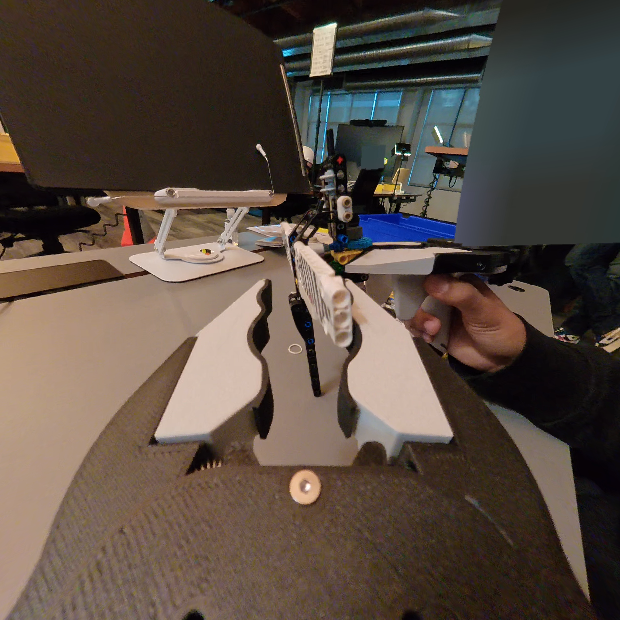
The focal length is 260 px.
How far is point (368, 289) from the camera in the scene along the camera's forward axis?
24.7 cm

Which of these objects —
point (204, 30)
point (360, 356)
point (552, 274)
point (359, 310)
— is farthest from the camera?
point (552, 274)

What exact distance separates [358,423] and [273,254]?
58.7cm

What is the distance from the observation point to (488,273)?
0.650 ft

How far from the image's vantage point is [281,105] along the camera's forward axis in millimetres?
532

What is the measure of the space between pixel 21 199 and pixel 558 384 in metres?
2.381

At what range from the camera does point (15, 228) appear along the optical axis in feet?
4.798

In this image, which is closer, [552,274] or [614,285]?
[614,285]

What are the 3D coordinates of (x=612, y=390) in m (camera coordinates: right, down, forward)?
(0.266, 0.071, 0.228)

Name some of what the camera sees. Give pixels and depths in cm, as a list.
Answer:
- white beam (322,295): 10.5 cm
- stand (198,258): 51.6 cm

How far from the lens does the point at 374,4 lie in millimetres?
3952

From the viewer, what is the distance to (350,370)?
81 mm

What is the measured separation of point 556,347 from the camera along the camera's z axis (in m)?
0.236

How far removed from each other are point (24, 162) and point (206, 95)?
270 mm

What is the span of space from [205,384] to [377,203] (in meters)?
4.828

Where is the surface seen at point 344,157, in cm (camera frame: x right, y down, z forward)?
(2.1, -9.6, 16.4)

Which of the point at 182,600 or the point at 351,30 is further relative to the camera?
the point at 351,30

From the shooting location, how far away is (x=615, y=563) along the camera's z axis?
0.163 meters
